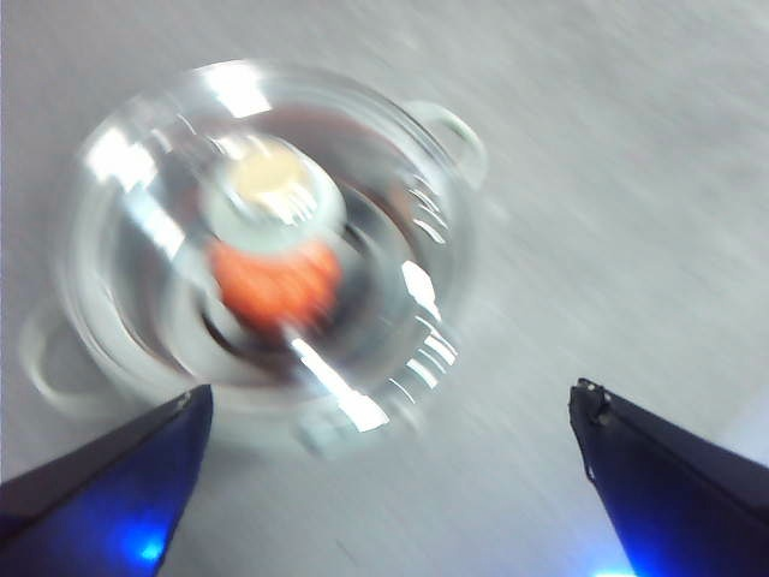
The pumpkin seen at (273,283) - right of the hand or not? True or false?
false
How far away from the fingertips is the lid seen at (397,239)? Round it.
about 30 centimeters
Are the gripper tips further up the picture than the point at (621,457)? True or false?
true
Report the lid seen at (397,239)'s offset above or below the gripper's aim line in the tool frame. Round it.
down 4 centimeters
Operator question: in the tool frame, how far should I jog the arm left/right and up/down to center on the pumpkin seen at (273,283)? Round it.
left 7 centimeters, then down 4 centimeters
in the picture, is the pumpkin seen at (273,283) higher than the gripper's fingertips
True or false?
true
